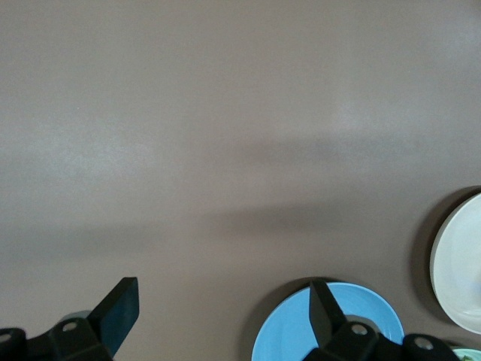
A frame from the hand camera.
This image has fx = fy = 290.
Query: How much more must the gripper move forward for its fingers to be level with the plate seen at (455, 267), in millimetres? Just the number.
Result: 213
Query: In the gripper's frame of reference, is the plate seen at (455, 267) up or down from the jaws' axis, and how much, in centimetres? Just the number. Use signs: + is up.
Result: -7
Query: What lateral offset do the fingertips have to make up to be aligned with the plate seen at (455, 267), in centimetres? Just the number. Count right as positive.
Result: 29
